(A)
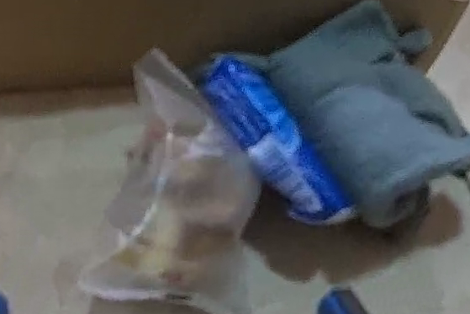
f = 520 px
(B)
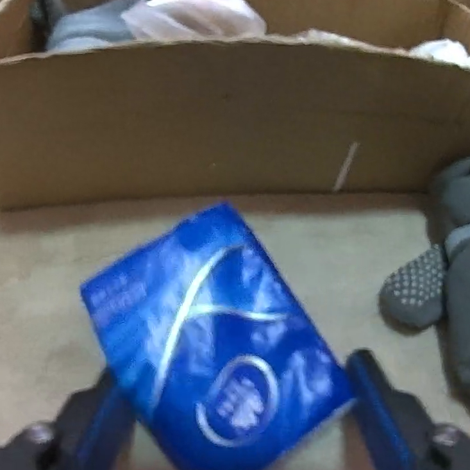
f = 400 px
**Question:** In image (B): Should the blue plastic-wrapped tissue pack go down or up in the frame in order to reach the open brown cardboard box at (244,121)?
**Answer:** Up.

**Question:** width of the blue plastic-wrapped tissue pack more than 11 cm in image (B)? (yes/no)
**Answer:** No.

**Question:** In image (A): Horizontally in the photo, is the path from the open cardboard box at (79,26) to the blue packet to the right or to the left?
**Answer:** Right.

